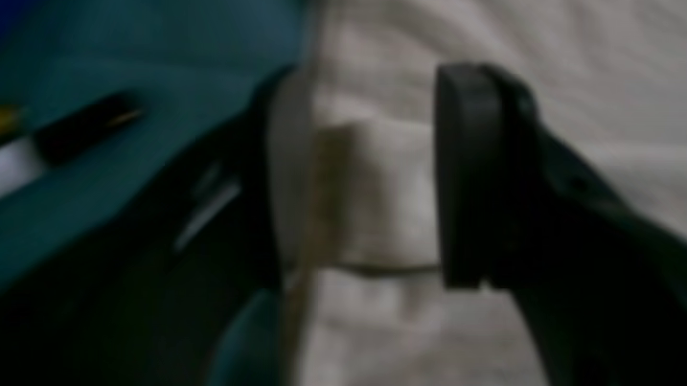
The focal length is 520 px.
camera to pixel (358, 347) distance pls 0.204 meters, roughly.
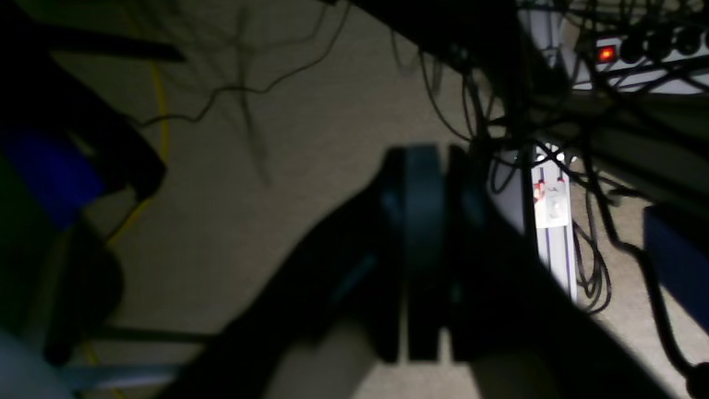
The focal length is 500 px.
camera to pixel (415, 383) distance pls 0.905 meters, roughly.
